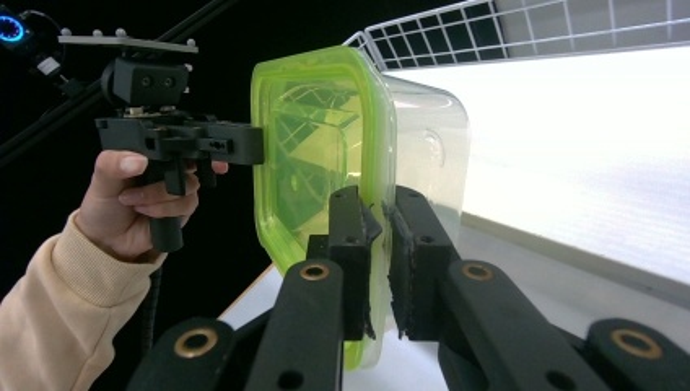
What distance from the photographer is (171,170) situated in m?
0.23

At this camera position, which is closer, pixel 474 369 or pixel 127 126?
pixel 474 369

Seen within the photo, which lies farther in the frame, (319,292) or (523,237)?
(523,237)

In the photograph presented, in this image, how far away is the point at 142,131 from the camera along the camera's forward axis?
224mm

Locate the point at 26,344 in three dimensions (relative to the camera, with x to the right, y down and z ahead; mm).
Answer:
(-276, 130, 306)

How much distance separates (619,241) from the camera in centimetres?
33.3

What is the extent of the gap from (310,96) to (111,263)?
0.808 ft

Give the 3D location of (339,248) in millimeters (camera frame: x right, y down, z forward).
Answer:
(-1, 11, 76)

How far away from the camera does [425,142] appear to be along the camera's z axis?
15.3cm

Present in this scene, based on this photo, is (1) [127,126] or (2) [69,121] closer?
(1) [127,126]

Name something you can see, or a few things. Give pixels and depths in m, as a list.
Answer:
- lid (321,139): 0.198 m

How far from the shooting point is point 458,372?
0.215ft

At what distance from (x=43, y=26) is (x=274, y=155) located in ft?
3.43

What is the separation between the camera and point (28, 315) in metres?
0.30

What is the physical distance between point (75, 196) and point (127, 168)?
100.8cm

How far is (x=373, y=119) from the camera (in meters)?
0.10

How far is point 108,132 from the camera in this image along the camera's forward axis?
0.796ft

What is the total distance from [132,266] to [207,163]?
0.13 m
